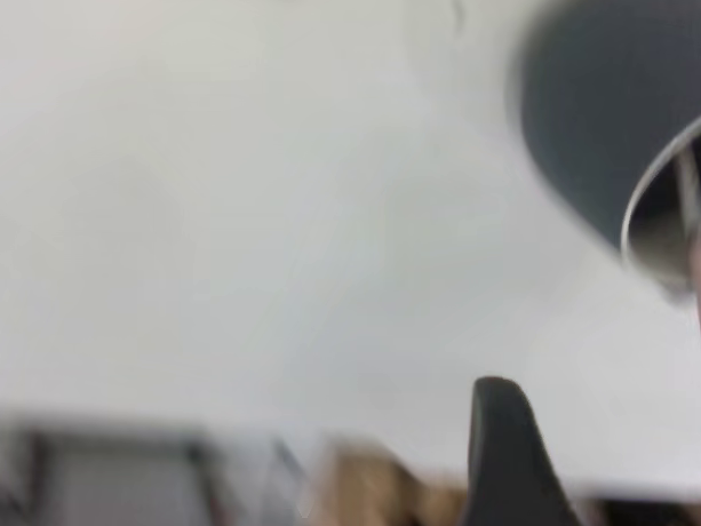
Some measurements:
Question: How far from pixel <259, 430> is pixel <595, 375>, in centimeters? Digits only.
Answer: 21.5

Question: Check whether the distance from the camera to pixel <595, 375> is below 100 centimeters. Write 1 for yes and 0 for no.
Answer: 1

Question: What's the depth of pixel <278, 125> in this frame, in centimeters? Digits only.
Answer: 28.8

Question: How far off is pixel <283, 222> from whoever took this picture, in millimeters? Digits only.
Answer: 319

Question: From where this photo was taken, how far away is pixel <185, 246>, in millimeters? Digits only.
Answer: 316

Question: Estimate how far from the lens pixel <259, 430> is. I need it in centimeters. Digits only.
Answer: 41.2

